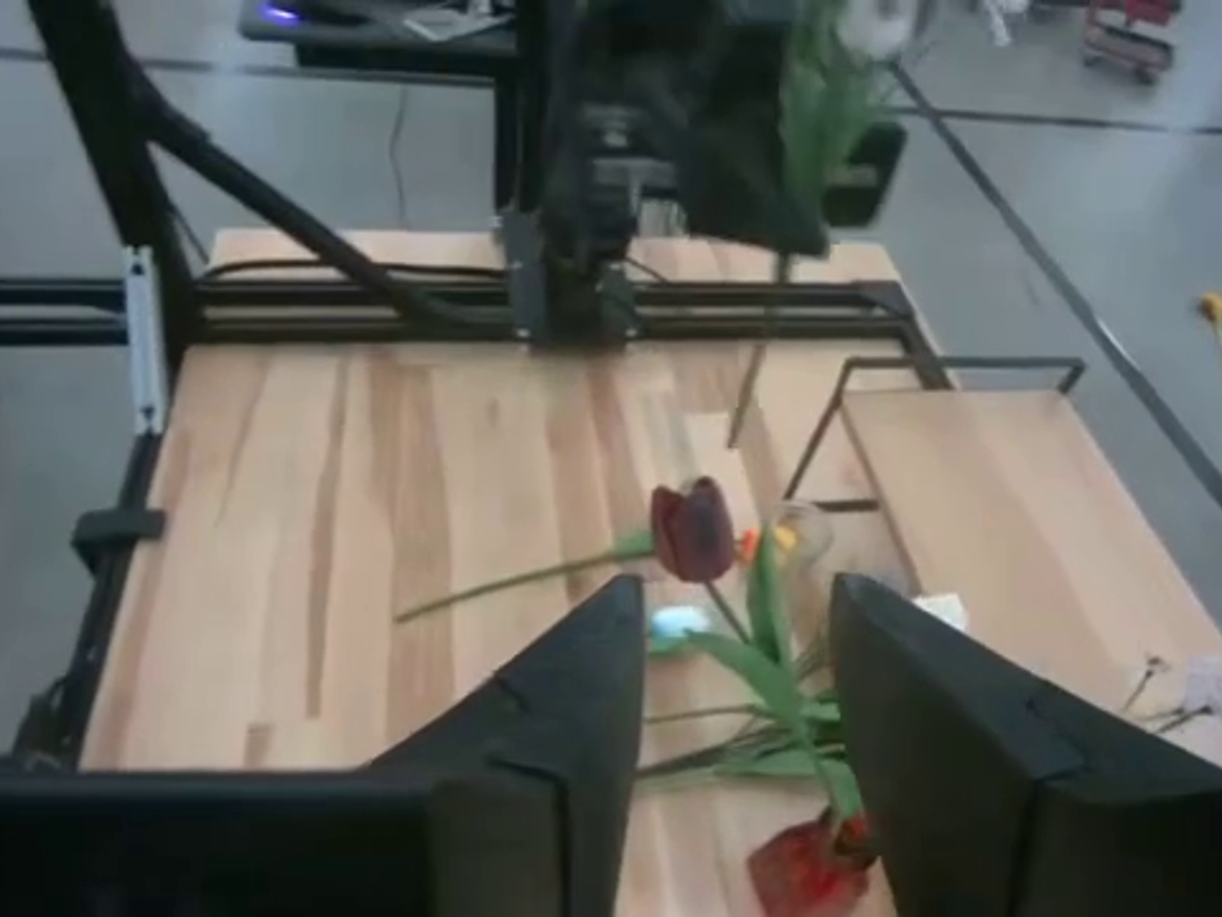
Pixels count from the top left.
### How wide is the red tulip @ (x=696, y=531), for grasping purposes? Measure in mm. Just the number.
35

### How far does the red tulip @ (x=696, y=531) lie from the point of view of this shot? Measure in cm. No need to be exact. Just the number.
36

